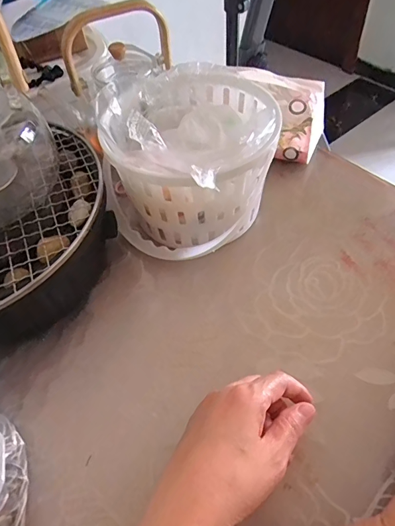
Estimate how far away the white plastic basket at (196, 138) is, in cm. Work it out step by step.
Endpoints: (96, 120), (282, 120)
Real size ≈ 20.2 cm
Size in the image = 282 - 96 = 186 px
Focal length ≈ 390 px
Distance from the camera = focal length × real size / size in the image = 390 × 20.2 / 186 = 42.4 cm
